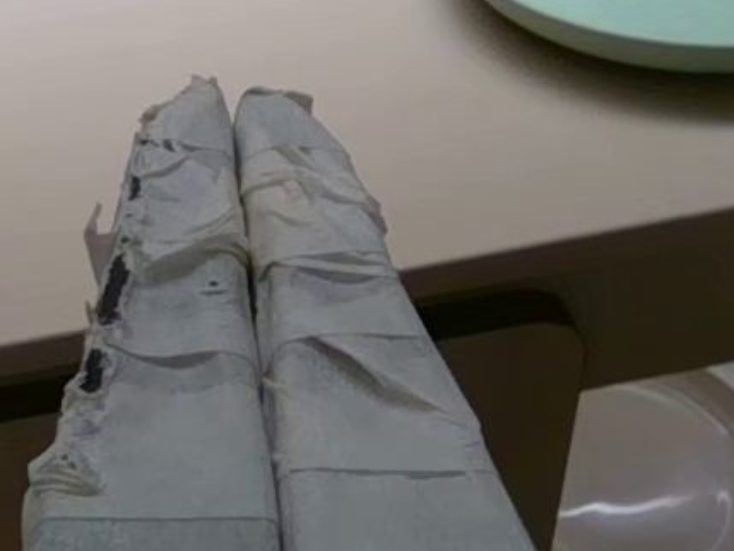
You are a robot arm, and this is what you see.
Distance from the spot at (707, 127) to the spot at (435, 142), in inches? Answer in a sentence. Measured point to point, the spot at (435, 142) and the spot at (707, 127) are 3.7 inches apart.
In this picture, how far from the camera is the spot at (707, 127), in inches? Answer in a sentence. The scene depth at the spot at (707, 127) is 16.5 inches.
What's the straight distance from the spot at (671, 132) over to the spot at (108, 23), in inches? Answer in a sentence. Taking depth into account, the spot at (671, 132) and the spot at (108, 23) are 9.2 inches apart.
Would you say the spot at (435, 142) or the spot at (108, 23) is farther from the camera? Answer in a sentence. Of the spot at (435, 142) and the spot at (108, 23), the one sitting further away is the spot at (108, 23).
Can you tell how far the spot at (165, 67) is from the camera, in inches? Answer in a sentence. The z-distance from the camera to the spot at (165, 67) is 17.9 inches.
